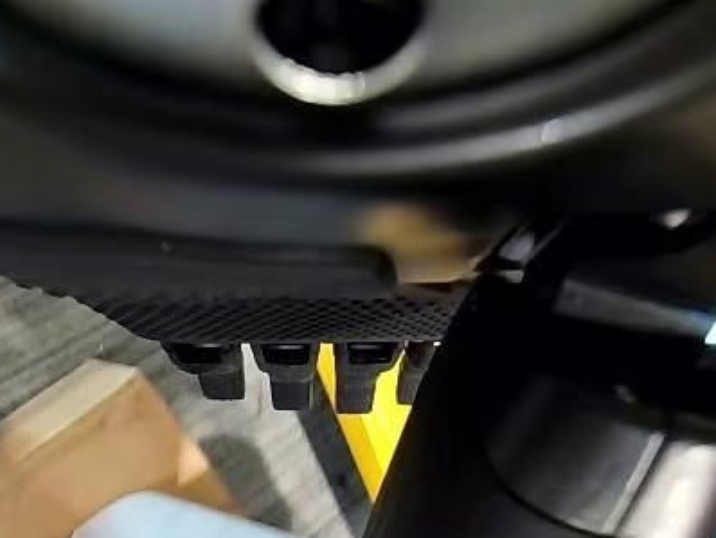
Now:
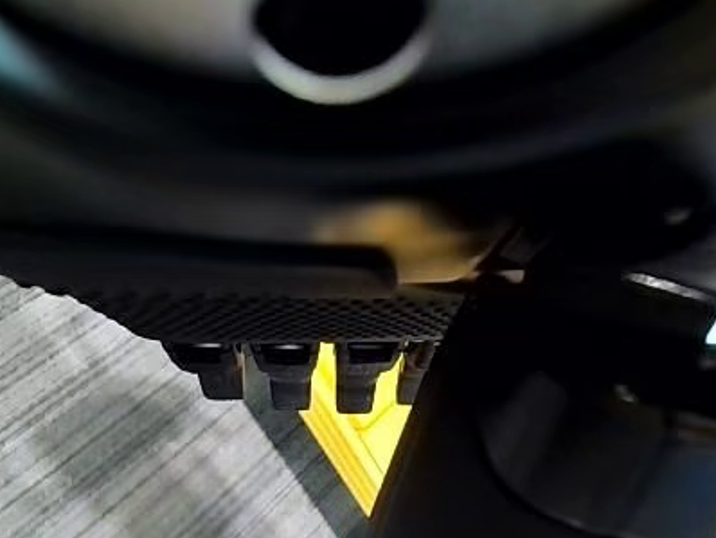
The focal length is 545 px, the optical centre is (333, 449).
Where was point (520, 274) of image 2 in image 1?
on the gripper
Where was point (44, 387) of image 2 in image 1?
out of view
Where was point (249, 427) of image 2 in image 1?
hidden
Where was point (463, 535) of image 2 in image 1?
on the gripper
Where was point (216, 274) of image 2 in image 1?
on the gripper
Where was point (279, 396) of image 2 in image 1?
on the gripper
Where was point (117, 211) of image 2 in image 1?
on the gripper
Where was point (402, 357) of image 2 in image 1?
on the gripper
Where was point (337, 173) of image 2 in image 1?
on the gripper
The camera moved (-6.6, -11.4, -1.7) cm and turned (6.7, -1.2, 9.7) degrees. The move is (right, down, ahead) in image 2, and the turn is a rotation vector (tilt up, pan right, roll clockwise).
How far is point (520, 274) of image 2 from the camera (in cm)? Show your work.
In image 1: it moves with the camera, so can't triangulate
Depth by eye ≈ 6.1 cm
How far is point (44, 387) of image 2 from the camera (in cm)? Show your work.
In image 1: out of view, so can't triangulate
Depth by eye ≈ 51.6 cm
